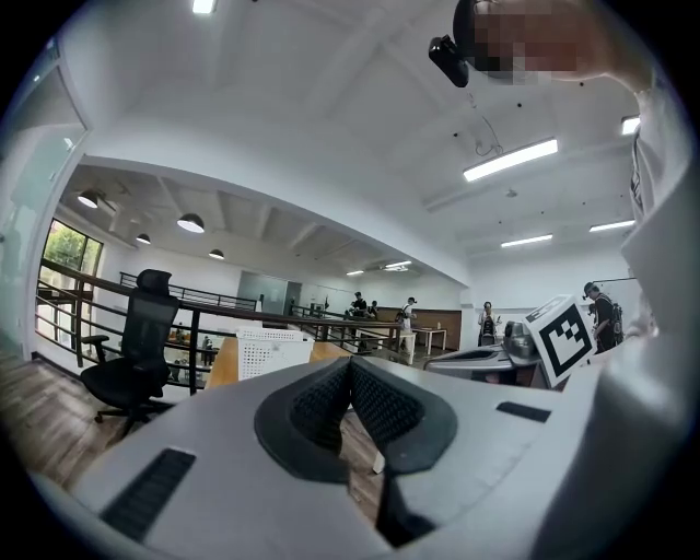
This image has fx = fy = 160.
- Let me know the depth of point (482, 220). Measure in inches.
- 129 in
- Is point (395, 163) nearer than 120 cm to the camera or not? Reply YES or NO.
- NO
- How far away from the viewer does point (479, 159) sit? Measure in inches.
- 79 in
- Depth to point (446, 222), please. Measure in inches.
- 145 in
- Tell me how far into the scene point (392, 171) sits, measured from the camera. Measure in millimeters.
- 2804 mm
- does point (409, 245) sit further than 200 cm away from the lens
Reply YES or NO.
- YES
